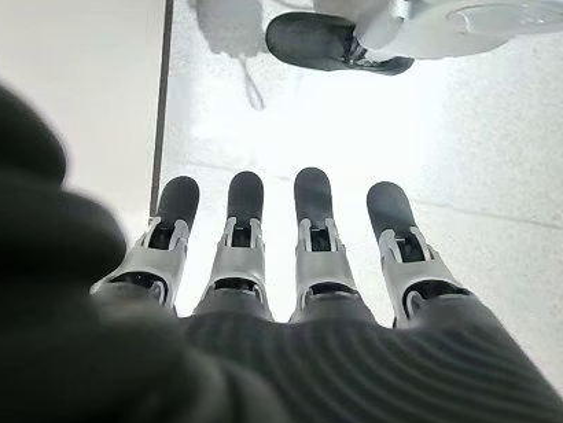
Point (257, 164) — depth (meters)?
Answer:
Maybe 0.554 meters.
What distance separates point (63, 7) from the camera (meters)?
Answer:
Point (63, 7) sits about 0.255 meters away.
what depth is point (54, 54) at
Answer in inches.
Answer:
10.0 inches from the camera.
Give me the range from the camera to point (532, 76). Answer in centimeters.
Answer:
Maybe 51.9 centimeters.
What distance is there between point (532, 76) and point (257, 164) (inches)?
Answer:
My estimate is 13.9 inches.
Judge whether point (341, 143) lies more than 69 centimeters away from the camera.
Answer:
nope
